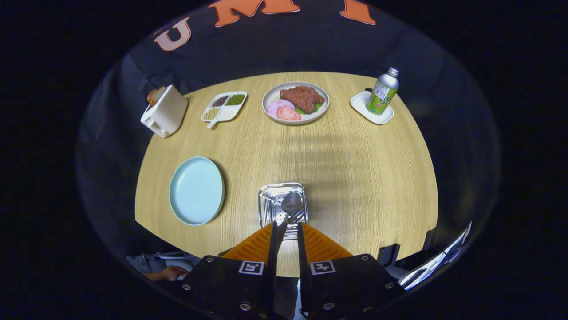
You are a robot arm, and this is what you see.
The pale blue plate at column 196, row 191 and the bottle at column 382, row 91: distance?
approx. 57.4 cm
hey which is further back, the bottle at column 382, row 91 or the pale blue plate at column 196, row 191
the pale blue plate
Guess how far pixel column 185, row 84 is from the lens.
approx. 55.3 cm
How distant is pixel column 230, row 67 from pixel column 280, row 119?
approx. 48.2 cm
